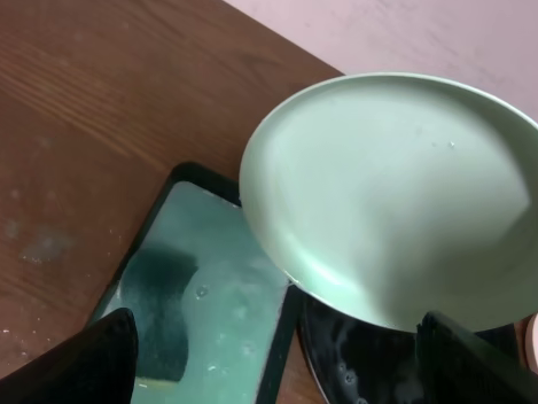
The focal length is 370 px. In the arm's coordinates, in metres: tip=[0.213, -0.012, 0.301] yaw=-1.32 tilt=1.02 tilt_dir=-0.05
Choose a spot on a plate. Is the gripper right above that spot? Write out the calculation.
Plate: pixel (406, 180)
Going straight down, the gripper lands at: (133, 376)
Error right in the picture ≈ 0.104 m
Error up in the picture ≈ 0.096 m
Picture right, in the arm's axes = (cos(yaw), sin(yaw)) = (cos(-1.32), sin(-1.32)) = (0.248, -0.969)
Picture up, in the arm's axes = (-sin(yaw), cos(yaw)) = (0.969, 0.248)
Move = error right * picture right + error up * picture up = 0.104 * (0.248, -0.969) + 0.096 * (0.969, 0.248) = (0.119, -0.077) m
New position = tip + move = (0.213, -0.012) + (0.119, -0.077) = (0.332, -0.089) m
Length of the move = sqrt(0.119^2 + (-0.077)^2) = 0.142 m
Lined up (within 0.02 m)? 0.142 >= 0.02, so no
